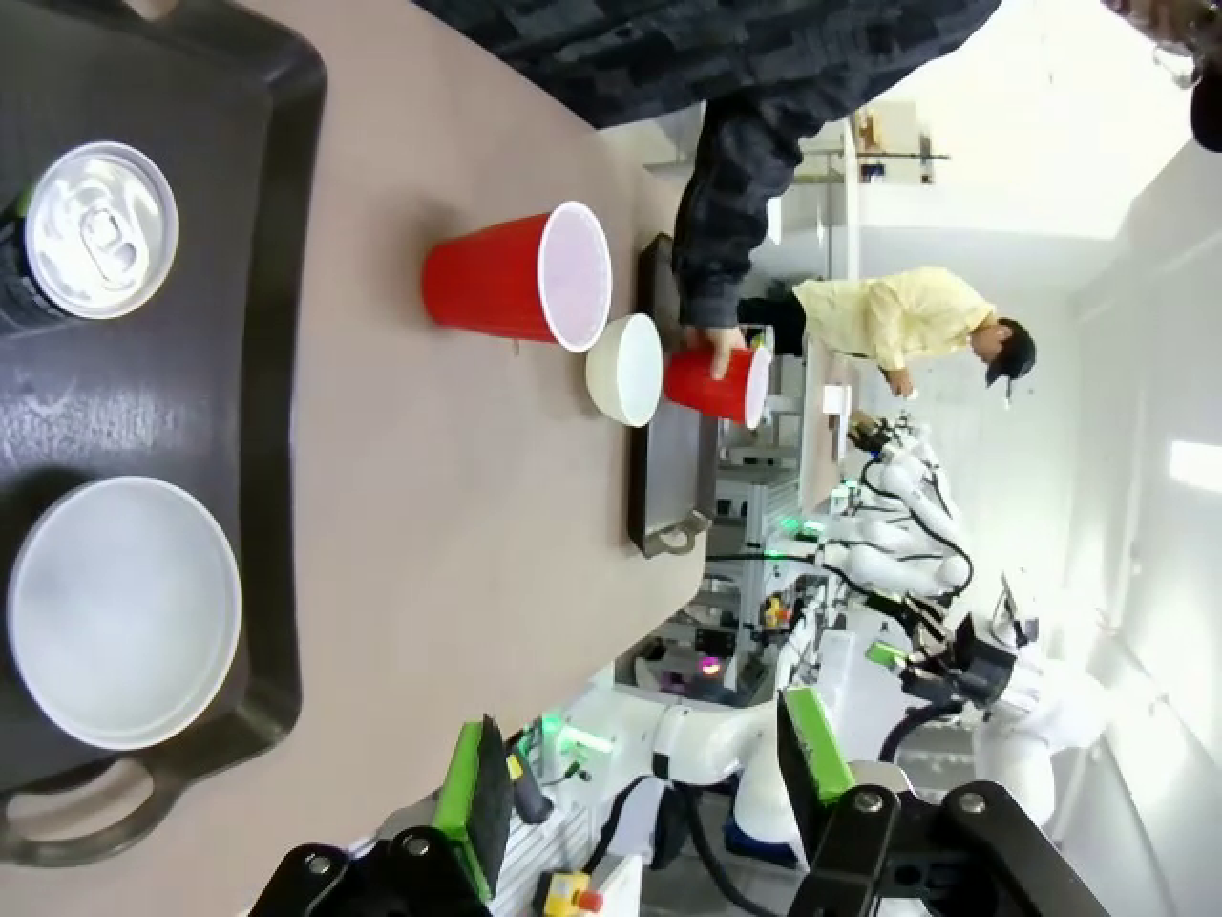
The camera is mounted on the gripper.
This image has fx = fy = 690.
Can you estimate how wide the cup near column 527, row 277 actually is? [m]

Approximately 0.081 m.

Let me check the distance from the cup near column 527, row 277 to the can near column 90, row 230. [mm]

Looks like 275 mm.

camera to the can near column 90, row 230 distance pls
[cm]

Looks like 14.8 cm.

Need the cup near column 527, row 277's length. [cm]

About 12.5 cm.

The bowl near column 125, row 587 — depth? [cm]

That's 26.7 cm.

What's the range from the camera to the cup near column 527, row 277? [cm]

I'd estimate 40.0 cm.

